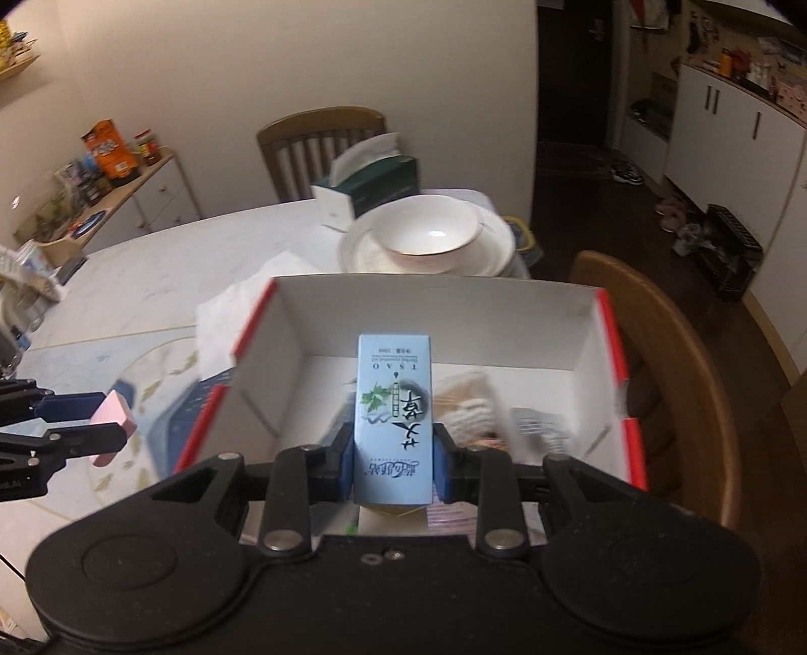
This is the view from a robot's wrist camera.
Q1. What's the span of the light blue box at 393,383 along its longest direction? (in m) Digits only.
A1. 0.063

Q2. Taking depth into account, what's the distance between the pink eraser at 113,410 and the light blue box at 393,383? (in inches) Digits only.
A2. 7.5

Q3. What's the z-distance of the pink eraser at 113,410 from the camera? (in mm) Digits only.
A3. 191

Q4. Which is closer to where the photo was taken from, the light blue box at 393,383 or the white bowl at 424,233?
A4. light blue box

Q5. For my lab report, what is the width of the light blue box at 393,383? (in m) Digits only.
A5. 0.027

